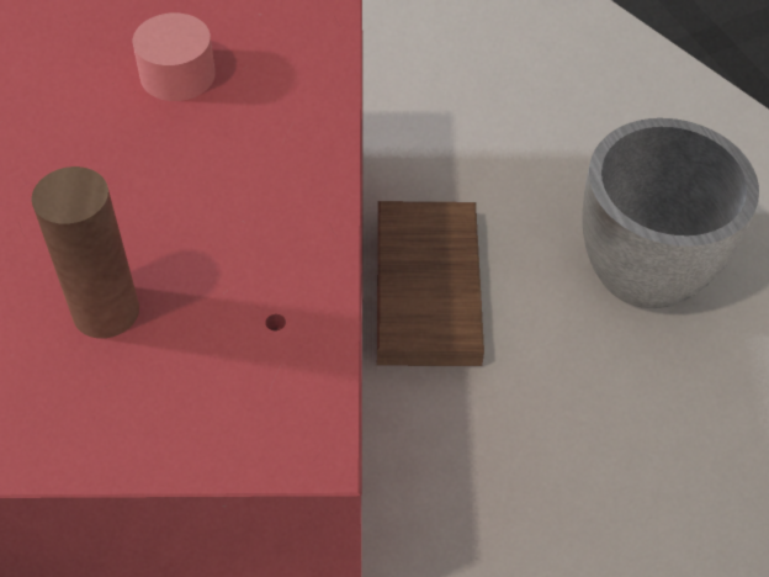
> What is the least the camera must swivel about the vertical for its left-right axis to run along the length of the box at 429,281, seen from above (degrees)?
90
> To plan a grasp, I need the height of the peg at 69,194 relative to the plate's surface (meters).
0.041
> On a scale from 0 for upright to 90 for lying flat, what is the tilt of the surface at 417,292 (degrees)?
90
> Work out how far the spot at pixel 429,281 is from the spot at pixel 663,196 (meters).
0.081
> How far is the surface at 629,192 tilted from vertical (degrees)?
13
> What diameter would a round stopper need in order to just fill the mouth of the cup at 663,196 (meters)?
0.042
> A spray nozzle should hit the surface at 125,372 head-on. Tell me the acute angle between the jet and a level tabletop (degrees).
90
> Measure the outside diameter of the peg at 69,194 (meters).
0.015
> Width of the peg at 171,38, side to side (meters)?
0.020
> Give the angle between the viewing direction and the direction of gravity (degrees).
36
